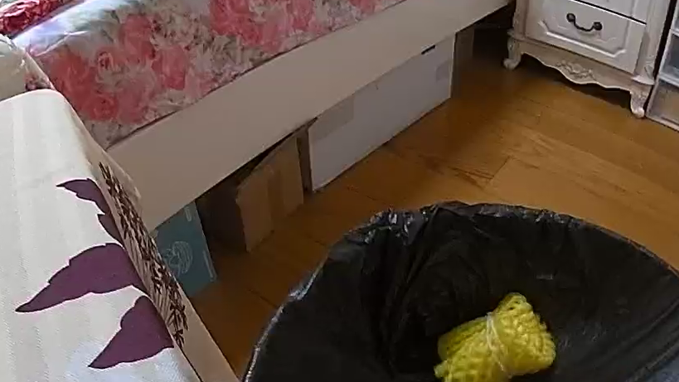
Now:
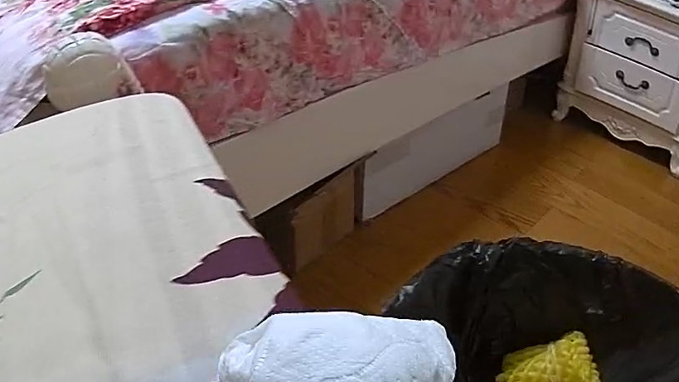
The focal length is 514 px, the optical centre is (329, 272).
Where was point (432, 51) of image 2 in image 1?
[367, 9]
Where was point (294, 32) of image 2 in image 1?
[212, 4]
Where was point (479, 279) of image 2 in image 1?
[398, 253]
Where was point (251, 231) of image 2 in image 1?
[113, 236]
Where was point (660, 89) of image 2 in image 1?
[614, 29]
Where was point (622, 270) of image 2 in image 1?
[572, 230]
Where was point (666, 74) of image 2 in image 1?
[619, 13]
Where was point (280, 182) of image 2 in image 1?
[216, 161]
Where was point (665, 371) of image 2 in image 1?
[632, 343]
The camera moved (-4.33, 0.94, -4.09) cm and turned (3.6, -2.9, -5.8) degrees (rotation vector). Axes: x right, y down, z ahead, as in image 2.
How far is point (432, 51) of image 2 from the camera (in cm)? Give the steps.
In image 1: (367, 9)
Lens distortion: too large to triangulate
Estimated depth ≈ 100.4 cm
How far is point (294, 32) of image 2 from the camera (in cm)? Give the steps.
In image 1: (212, 4)
Lens distortion: too large to triangulate
Estimated depth ≈ 71.8 cm
